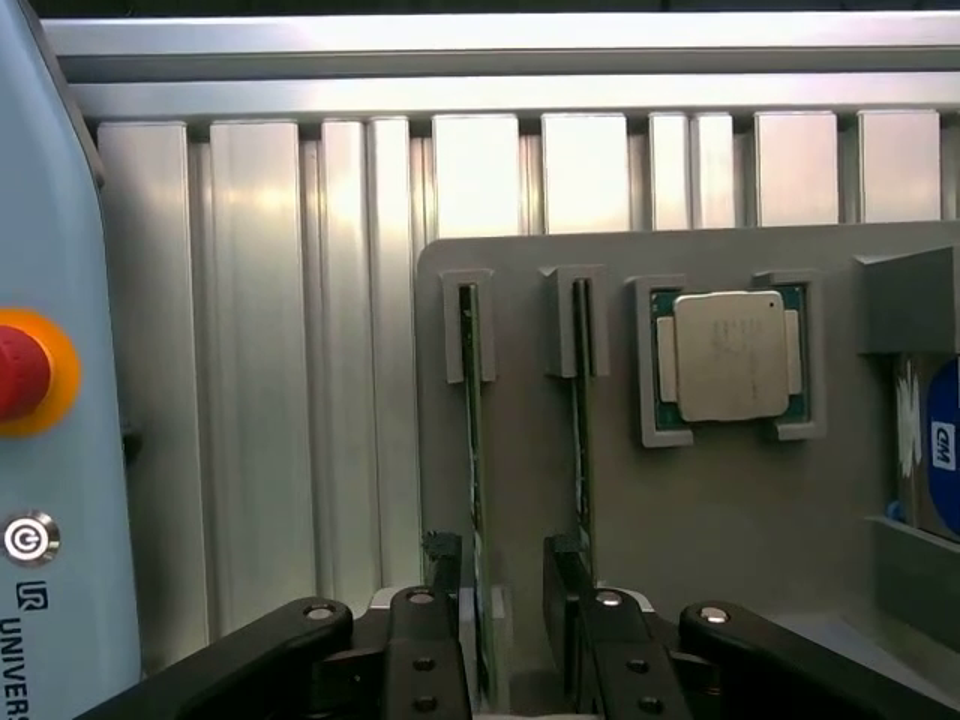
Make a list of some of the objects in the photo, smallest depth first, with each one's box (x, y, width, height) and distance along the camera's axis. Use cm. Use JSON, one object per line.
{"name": "green RAM stick", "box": [459, 285, 37, 421], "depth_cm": 18.5}
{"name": "blue labeled part", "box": [926, 358, 34, 176], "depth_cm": 18.8}
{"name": "green RAM stick", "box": [572, 279, 24, 300], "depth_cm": 18.8}
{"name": "gray plastic tray", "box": [416, 224, 544, 460], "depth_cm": 21.3}

